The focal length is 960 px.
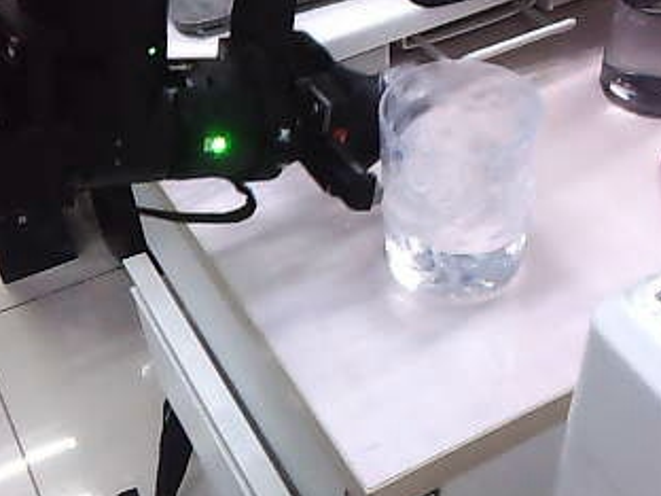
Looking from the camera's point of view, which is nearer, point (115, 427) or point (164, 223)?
point (164, 223)

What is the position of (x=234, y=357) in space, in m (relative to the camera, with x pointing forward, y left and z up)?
(0.651, 0.065, -0.074)

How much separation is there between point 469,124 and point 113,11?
163 mm

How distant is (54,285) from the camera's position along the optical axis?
161.4cm

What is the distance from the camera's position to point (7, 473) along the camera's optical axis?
52.56 inches

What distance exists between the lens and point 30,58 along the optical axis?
39.0cm

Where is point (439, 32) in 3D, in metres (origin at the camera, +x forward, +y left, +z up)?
(0.633, -0.072, 0.141)

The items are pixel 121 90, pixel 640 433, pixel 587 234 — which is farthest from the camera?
pixel 587 234

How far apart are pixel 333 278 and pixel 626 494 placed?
0.302 m

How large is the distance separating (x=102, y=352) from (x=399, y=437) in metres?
1.129

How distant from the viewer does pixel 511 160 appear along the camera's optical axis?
17.02 inches

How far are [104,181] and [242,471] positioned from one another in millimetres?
295

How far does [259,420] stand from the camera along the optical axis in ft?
2.173

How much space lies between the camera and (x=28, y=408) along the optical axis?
1422mm

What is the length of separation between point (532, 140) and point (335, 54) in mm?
186

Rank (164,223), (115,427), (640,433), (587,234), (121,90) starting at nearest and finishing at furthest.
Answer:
(640,433) → (121,90) → (587,234) → (164,223) → (115,427)

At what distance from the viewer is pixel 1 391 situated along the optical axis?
1.449 metres

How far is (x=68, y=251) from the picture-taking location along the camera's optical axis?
1.646 meters

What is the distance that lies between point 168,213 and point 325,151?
0.424 feet

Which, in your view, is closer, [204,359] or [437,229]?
[437,229]

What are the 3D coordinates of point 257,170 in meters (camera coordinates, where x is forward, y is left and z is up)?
(0.469, 0.035, 0.037)

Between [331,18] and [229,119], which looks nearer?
[229,119]

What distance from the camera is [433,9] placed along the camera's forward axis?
0.598 m
